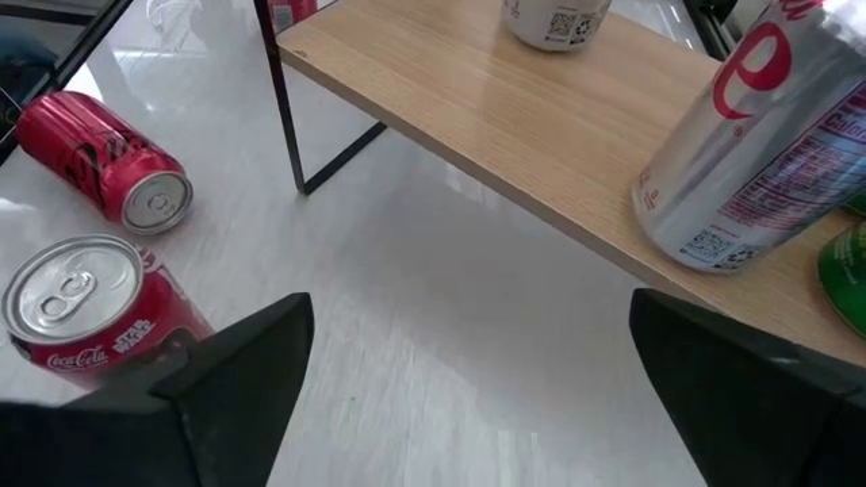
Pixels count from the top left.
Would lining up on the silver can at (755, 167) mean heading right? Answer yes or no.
Yes.
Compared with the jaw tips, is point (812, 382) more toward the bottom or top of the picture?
Bottom.
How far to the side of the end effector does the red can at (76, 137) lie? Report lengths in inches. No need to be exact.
10 in left.
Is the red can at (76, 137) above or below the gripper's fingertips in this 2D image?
Above.
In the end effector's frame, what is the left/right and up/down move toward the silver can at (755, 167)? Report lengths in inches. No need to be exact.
4 in right and 1 in up.
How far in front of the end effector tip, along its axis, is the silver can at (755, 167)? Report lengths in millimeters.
58 mm.
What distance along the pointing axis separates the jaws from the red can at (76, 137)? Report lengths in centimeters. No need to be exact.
22 cm.
